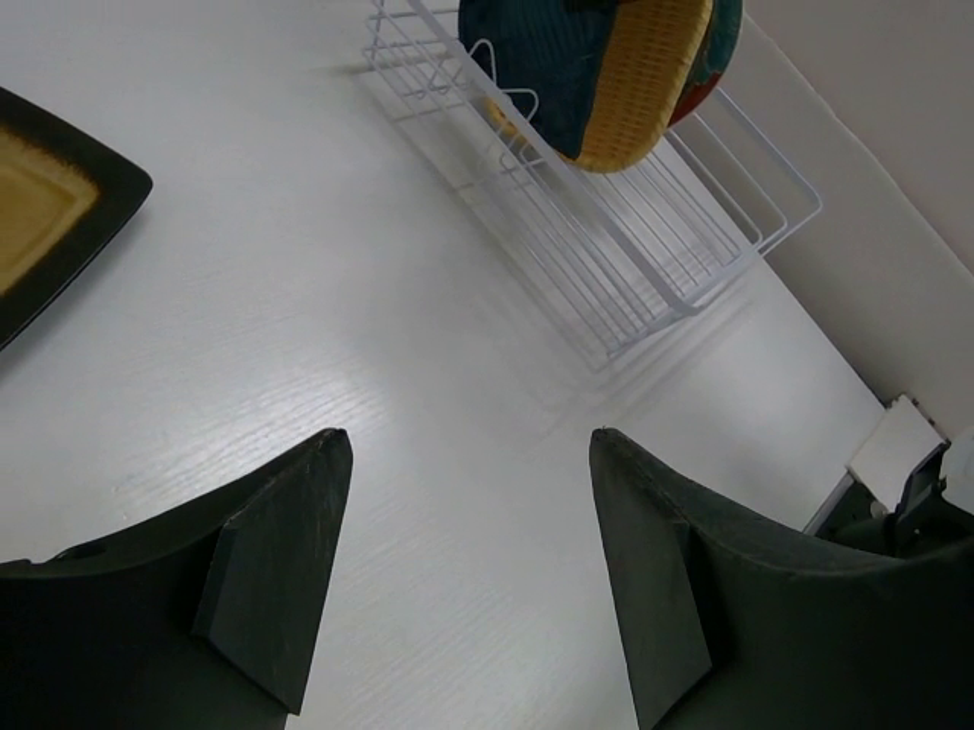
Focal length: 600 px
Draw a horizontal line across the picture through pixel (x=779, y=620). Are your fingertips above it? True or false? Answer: true
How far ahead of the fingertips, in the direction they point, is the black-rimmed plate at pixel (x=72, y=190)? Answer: 9.5 in
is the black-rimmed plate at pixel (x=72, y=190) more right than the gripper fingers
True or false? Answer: false
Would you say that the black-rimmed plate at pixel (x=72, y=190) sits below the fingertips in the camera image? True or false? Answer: false
